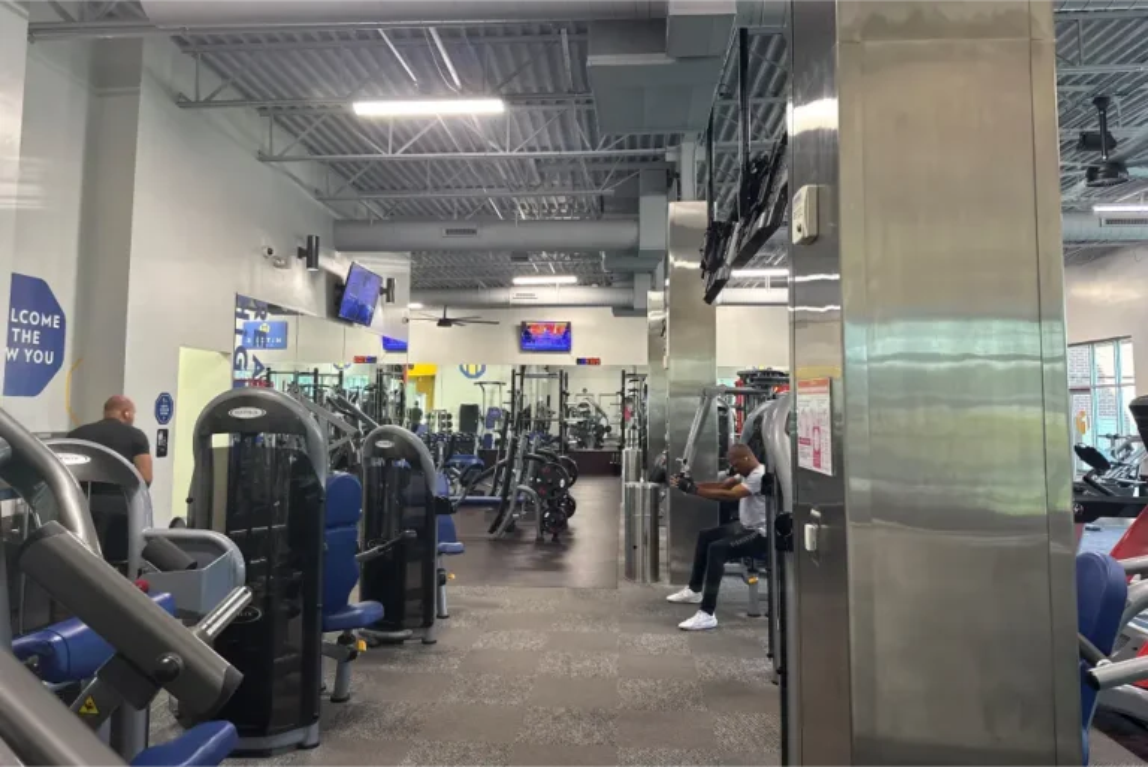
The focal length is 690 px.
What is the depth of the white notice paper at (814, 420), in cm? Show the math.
Endpoints: (813, 378), (816, 472)
Actual size ≈ 23.4 cm
Size in the image = √((816 - 813)² + (472 - 378)²) = 94 px
Distance from the camera = focal length · actual size / size in the image = 690 · 23.4 / 94 = 171.8 cm
